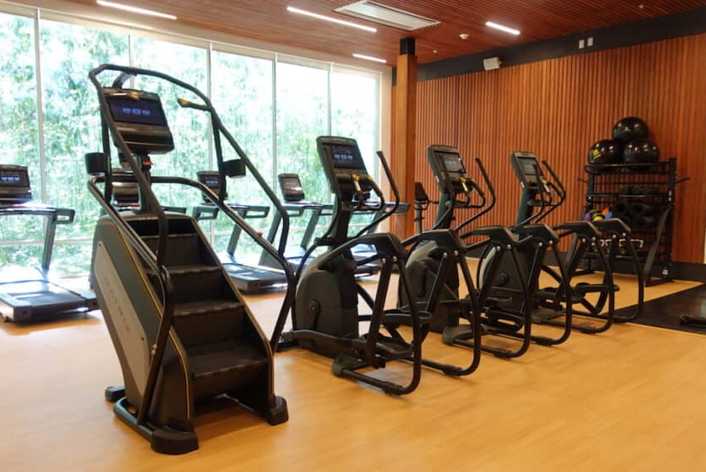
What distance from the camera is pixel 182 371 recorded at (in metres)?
2.69

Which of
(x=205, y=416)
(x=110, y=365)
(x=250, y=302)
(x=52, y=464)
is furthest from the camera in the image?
(x=250, y=302)

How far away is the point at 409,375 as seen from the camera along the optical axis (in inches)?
152

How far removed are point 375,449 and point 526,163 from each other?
12.2ft

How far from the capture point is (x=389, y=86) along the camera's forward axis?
11759 mm

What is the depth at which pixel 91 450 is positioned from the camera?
2681 millimetres

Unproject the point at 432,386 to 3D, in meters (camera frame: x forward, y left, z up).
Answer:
(3.65, -0.50, -0.94)

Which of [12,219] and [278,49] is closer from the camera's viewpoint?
[12,219]

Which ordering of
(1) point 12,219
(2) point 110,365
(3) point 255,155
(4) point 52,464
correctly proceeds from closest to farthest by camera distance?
1. (4) point 52,464
2. (2) point 110,365
3. (1) point 12,219
4. (3) point 255,155

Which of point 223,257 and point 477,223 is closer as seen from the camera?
point 223,257

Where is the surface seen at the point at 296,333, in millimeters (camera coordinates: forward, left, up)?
(4236, 406, -704)

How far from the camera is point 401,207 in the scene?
20.8ft

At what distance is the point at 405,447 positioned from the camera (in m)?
2.76

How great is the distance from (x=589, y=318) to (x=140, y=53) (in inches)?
270

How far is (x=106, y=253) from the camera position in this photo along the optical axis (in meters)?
3.09

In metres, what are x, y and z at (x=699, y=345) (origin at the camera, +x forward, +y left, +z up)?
(4.68, -2.77, -0.88)

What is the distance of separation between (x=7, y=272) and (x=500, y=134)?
7650 mm

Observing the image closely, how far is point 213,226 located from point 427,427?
6964mm

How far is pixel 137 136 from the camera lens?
10.2ft

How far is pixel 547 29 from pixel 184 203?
6.04 metres

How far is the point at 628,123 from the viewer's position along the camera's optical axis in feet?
27.0

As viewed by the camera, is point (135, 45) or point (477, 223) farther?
point (477, 223)

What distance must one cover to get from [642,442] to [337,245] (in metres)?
2.18
